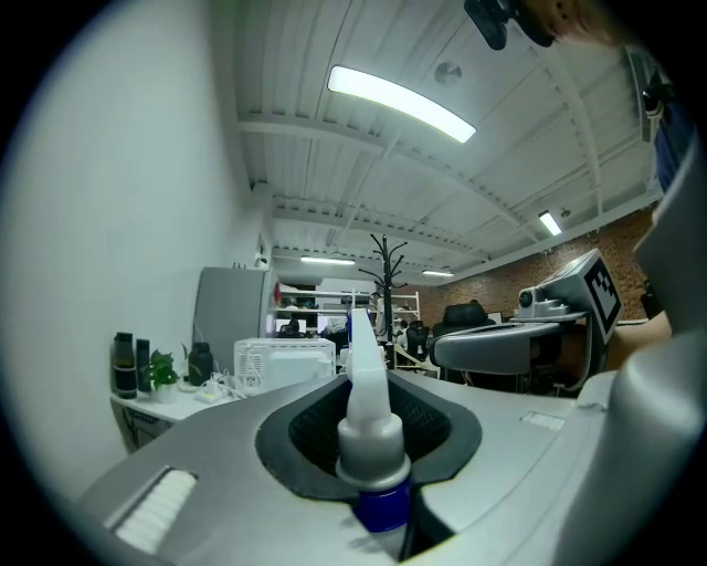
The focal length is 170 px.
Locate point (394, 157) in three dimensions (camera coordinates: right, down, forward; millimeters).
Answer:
(384, -1273, 1414)

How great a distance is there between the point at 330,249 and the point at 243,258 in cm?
237.6

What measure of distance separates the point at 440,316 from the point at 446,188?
376.2cm

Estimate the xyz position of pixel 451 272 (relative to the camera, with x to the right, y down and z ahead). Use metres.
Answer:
(2.682, -0.345, 4.358)

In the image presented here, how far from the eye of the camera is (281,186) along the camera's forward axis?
1.946 metres

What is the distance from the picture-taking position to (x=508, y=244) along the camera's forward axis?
3.255m

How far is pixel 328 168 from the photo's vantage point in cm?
174.0

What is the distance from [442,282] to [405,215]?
283.4 centimetres

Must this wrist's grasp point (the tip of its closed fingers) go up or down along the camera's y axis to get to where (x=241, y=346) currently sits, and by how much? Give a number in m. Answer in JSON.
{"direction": "down", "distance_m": 0.202}

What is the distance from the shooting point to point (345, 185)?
79.08 inches

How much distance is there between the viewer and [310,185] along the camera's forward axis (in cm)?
197.8

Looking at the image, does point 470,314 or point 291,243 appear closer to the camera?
point 470,314

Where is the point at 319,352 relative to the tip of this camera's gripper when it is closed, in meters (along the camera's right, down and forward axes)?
(-0.168, 0.242, 0.583)

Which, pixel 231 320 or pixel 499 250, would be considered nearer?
pixel 231 320

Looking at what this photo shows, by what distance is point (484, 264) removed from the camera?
12.508 feet

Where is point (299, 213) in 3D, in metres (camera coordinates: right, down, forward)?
(-0.894, -1.122, 2.456)

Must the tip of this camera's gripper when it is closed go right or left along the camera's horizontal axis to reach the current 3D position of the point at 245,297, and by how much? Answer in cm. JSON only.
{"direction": "left", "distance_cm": 77.4}

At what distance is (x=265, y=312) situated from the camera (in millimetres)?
1057

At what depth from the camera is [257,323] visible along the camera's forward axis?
102.2cm

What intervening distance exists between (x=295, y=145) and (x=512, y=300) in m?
5.129

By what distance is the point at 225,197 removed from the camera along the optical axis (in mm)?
1154

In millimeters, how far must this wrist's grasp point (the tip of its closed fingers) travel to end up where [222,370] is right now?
1284

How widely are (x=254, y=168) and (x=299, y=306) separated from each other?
279.9 cm

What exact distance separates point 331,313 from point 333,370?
305.3 cm

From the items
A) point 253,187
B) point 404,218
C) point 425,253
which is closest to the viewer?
point 253,187

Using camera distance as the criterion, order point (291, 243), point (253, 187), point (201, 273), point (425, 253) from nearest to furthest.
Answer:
1. point (201, 273)
2. point (253, 187)
3. point (291, 243)
4. point (425, 253)

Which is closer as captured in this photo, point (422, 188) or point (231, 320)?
point (231, 320)
